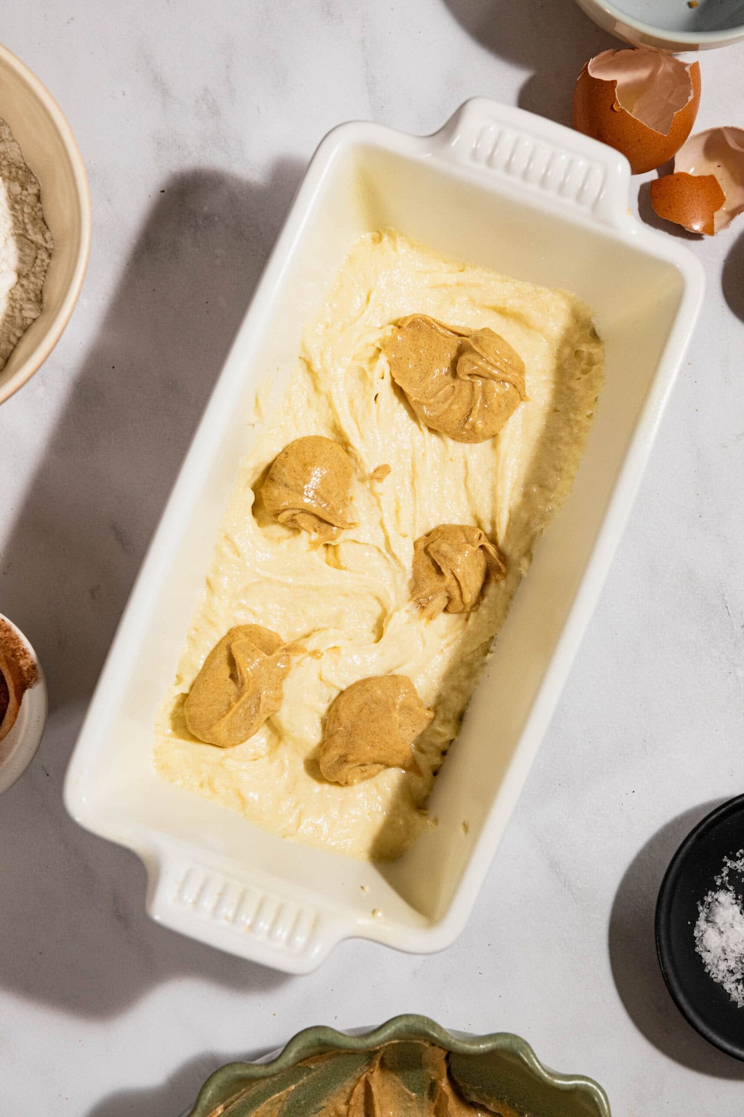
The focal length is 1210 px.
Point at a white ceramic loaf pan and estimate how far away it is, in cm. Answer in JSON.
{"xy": [480, 784], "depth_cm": 39.8}
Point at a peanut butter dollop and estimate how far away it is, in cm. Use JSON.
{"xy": [456, 376], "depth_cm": 41.8}
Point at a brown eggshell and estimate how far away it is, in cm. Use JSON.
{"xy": [627, 125], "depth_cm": 42.8}
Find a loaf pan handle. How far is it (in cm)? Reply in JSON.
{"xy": [537, 157], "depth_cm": 38.4}
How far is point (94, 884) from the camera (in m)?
0.46
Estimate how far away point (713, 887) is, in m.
0.46
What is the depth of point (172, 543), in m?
0.38
